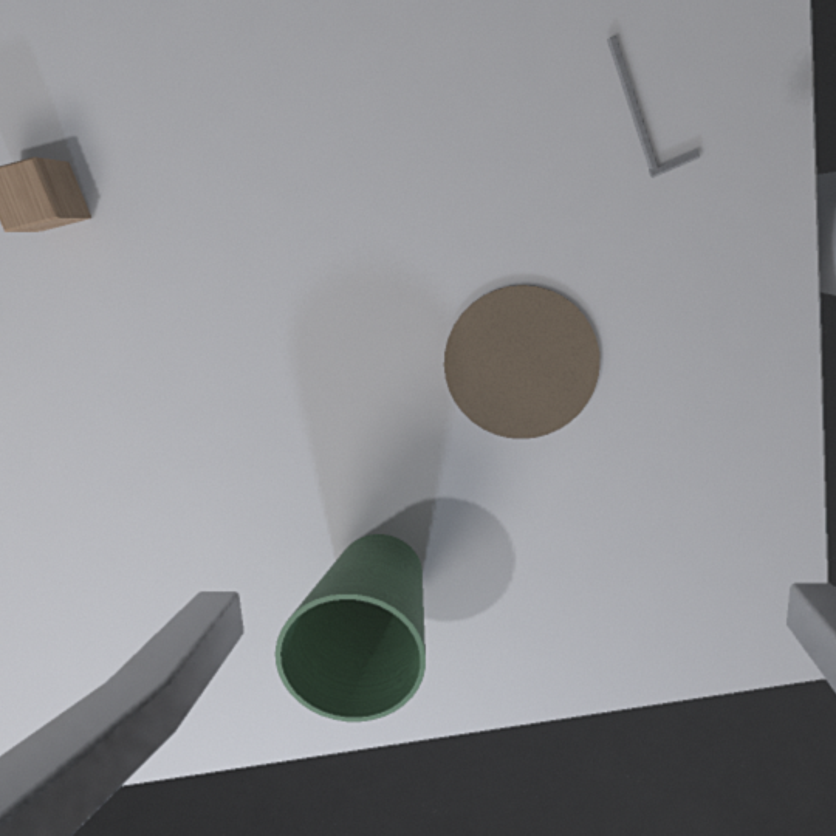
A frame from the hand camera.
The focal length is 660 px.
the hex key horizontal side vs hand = right
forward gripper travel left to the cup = 268 millimeters
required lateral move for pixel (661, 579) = right
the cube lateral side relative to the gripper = left
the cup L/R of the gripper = left
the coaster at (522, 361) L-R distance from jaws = right: 7 millimeters
